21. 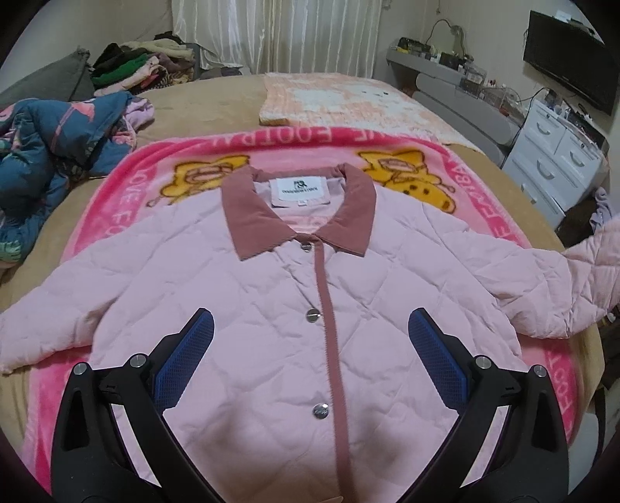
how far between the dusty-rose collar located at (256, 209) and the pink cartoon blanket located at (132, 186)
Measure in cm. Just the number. 33.4
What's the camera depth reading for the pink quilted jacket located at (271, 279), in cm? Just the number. 26.5
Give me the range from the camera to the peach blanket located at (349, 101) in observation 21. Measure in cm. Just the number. 81.4
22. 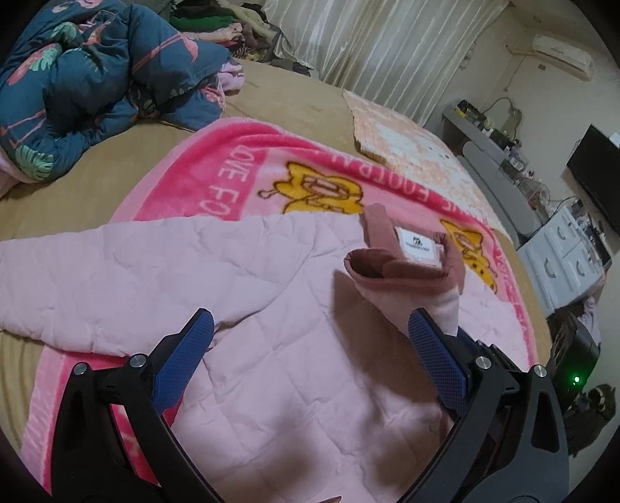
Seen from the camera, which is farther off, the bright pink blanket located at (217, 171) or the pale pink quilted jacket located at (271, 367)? bright pink blanket
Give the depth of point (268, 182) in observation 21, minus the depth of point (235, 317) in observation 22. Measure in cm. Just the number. 16.4
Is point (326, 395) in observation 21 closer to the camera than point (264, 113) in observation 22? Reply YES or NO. YES
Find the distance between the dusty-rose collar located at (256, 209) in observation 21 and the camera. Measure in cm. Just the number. 31.2
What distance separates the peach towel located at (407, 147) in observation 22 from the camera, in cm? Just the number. 87.1
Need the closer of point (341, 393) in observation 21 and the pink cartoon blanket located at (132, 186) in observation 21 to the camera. point (341, 393) in observation 21
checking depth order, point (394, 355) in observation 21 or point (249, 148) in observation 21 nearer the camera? point (394, 355) in observation 21
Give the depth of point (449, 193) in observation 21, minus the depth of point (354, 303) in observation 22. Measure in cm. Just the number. 15.1
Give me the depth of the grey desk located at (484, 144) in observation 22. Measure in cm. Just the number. 157.8
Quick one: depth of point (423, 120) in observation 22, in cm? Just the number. 225.1
